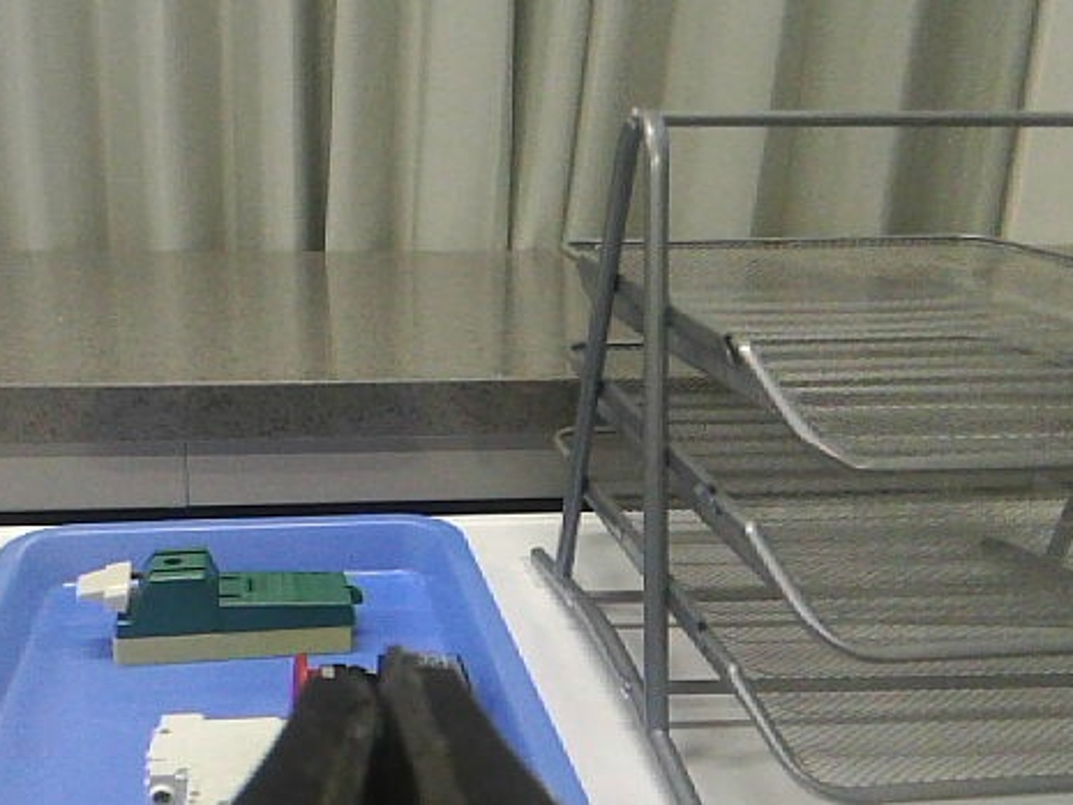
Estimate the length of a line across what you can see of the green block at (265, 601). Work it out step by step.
Physical span ~ 12.3 cm
Edge pixels: (121, 609), (361, 597)
Span in pixels = sqrt((361 - 121)**2 + (609 - 597)**2) = 240 px
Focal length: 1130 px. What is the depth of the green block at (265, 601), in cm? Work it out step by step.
Depth = focal length * physical span / span in pixels = 1130 * 12.3 / 240 = 57.9 cm
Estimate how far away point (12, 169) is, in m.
1.319
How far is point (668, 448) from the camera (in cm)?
47.2
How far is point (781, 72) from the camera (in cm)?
127.2
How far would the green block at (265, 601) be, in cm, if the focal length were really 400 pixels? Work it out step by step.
Depth = focal length * physical span / span in pixels = 400 * 12.3 / 240 = 20.5 cm
